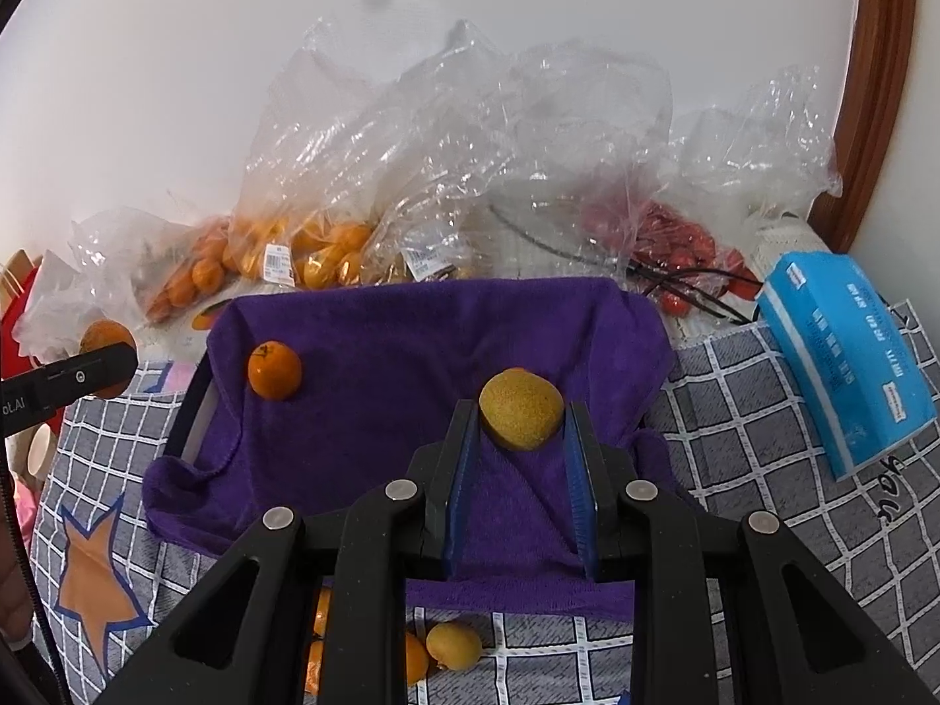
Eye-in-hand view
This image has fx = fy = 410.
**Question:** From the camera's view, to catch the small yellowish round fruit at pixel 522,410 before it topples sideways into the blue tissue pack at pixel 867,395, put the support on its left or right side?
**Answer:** Right

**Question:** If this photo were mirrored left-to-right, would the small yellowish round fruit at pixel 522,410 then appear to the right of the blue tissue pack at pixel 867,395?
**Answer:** Yes

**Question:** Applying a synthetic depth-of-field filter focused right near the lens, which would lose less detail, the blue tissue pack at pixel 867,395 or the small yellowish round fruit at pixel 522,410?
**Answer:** The small yellowish round fruit

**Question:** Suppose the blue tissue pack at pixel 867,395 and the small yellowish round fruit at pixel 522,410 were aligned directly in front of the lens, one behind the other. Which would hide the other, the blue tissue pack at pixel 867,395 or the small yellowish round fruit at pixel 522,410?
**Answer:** The small yellowish round fruit

